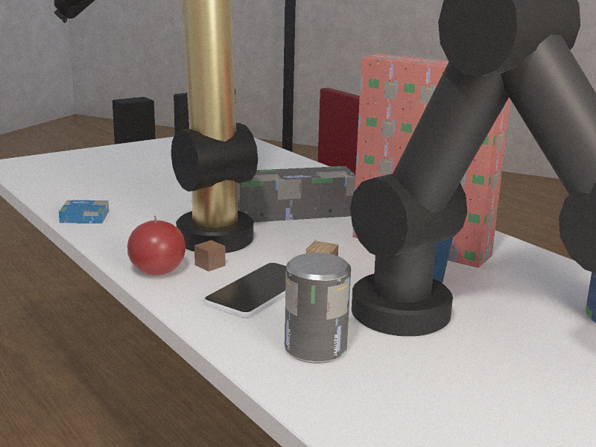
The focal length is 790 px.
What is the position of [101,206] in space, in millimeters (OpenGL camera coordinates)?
(-332, 28, -1333)

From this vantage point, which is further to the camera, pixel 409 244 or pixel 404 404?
pixel 409 244

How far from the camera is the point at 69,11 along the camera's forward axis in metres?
1.468

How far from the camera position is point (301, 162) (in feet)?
5.612

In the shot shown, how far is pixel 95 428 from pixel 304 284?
4.003 feet

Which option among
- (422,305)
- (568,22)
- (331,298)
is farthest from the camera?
(422,305)

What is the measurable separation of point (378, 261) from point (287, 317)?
0.501 feet

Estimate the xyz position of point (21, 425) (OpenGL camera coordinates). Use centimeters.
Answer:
(-66.7, -48.8, -190.1)

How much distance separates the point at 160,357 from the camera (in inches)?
87.62

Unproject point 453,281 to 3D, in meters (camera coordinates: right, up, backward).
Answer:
(0.222, -0.084, -1.126)

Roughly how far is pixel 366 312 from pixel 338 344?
92mm

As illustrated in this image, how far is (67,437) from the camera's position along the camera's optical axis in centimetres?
186.0

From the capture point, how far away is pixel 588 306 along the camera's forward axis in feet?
3.347

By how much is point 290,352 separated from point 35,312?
176.5 centimetres

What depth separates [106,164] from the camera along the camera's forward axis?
165.6 cm

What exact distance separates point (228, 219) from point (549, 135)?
0.558m

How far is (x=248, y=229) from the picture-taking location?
1.222 metres

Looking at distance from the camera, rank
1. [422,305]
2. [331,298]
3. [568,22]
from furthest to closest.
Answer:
[422,305], [331,298], [568,22]

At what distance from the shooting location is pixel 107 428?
1.901m

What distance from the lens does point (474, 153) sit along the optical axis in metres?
0.885

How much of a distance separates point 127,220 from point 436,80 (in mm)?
565

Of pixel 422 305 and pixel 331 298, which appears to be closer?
pixel 331 298

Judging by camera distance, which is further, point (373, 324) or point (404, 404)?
point (373, 324)
